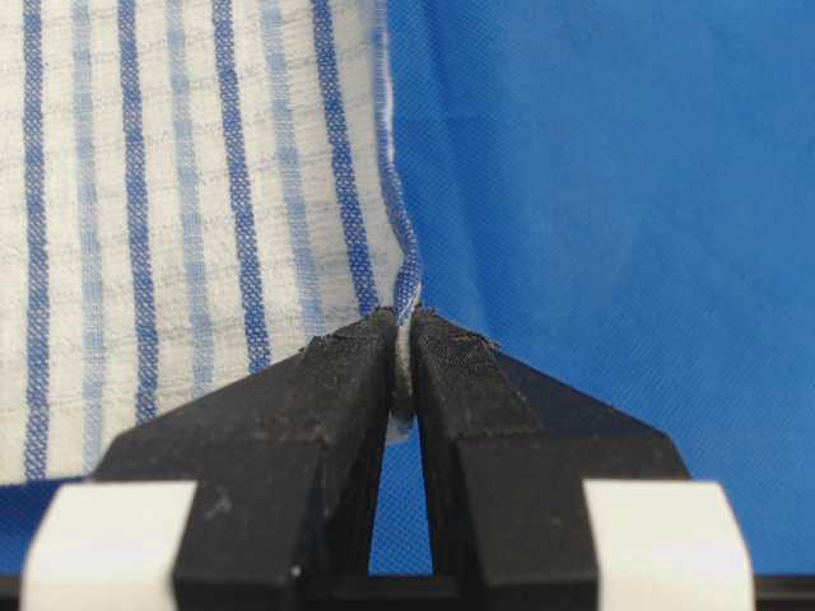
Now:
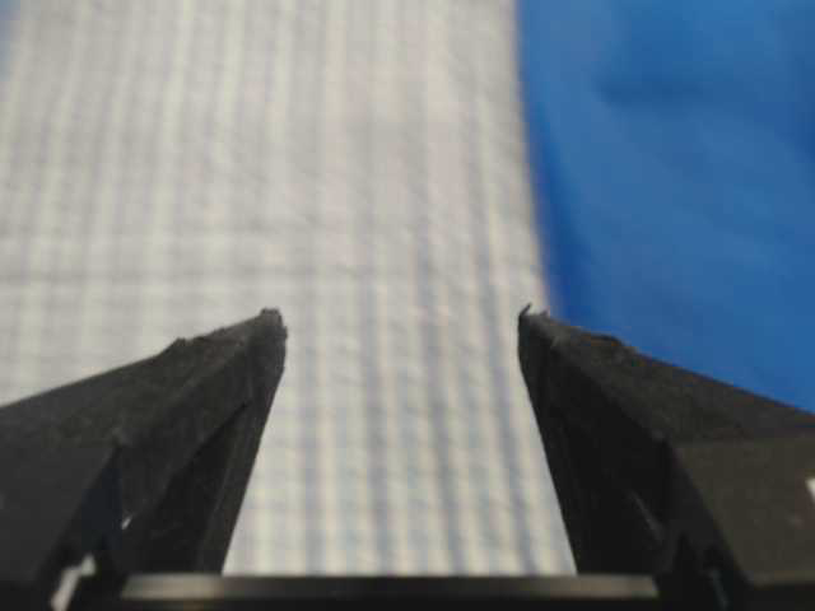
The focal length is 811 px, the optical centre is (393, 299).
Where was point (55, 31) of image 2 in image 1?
out of view
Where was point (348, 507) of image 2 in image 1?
[99, 257]
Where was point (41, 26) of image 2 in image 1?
out of view
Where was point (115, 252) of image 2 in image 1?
out of view
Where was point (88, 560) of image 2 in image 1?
on the gripper
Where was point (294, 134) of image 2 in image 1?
out of view
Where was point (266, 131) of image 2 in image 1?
out of view
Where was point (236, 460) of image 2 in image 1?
on the gripper
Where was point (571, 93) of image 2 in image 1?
out of view
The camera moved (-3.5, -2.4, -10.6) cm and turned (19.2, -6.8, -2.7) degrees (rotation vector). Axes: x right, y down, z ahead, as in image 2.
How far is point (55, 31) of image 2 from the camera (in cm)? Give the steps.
Same point in image 1: out of view, so can't triangulate
Depth ≈ 44.0 cm
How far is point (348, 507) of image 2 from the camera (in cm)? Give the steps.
Same point in image 1: (99, 257)
Lens distortion: small
Corrected for the turn = (99, 257) rotated by (-19.2, 6.8, 2.7) degrees = (192, 520)
Shift in x = 192 - 348 = -156 px
Pixels from centre = 192 - 393 = -201 px
Depth = (focal length · move right - pixels from centre · move ahead) / shift = (811 · (-3.5) - (-201) · (-10.6)) / (-156) = (-2838.5 - 2130.6) / (-156) = -4969.1 / (-156) = 31.9 cm
